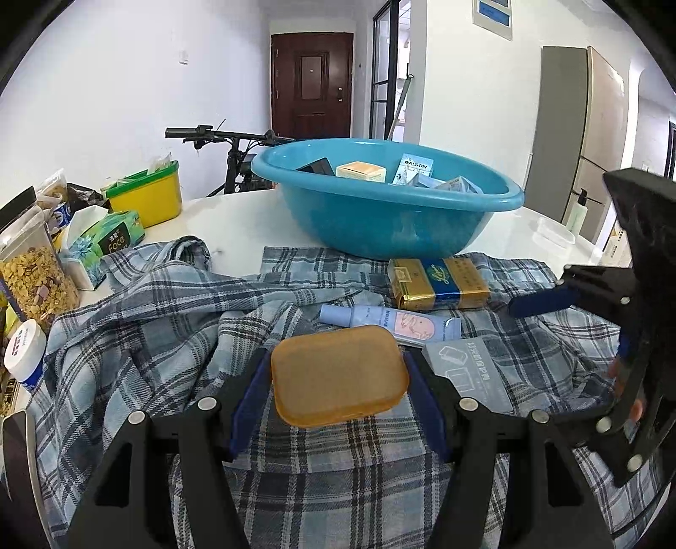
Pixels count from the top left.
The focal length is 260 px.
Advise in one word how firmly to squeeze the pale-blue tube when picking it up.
Gently
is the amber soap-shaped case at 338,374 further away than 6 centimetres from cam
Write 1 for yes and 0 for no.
1
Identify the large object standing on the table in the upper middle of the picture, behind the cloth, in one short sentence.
It is a blue plastic basin with several small items in it.
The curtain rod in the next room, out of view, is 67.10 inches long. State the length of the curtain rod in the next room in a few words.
67.10 inches
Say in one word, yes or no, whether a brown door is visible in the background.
Yes
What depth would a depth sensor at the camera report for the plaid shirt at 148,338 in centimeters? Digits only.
16.2
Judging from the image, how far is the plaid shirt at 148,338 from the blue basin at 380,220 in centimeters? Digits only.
21.6
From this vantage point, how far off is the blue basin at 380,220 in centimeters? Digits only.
21.2
